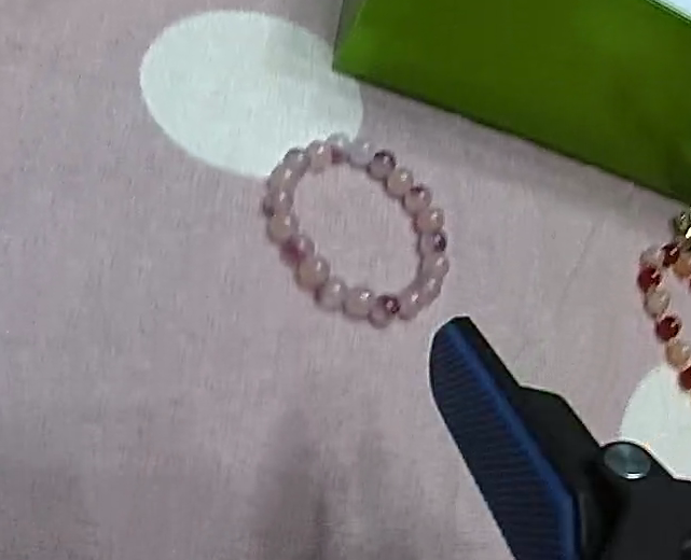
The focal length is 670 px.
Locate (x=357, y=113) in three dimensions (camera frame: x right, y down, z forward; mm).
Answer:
(4, -53, 210)

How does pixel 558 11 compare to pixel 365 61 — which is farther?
pixel 365 61

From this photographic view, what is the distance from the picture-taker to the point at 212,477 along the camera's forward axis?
0.481 ft

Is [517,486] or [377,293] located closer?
[517,486]

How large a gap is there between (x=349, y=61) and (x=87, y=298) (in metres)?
0.115

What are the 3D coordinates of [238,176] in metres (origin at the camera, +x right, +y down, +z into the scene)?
(-0.030, -0.029, 0.183)

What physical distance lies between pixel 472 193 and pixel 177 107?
98 millimetres

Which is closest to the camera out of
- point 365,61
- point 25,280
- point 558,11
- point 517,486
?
point 517,486

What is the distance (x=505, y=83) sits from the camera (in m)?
0.209

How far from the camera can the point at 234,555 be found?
0.141 m

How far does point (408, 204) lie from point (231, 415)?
83 mm

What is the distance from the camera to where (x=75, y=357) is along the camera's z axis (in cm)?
14.6

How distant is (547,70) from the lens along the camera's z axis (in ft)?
0.659

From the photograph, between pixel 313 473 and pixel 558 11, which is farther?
pixel 558 11

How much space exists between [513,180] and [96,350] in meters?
0.145

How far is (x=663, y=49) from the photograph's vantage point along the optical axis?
186 millimetres

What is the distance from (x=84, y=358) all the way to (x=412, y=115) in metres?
0.132

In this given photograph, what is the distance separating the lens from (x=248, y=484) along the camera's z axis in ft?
0.489

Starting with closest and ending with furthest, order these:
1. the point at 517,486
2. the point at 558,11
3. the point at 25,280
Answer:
the point at 517,486
the point at 25,280
the point at 558,11

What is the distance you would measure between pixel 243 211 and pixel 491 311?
0.079 metres

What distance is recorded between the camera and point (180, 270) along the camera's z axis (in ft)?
0.542

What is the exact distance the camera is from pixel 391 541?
15.5 centimetres

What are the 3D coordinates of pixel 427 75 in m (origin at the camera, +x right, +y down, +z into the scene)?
(0.028, -0.065, 0.211)
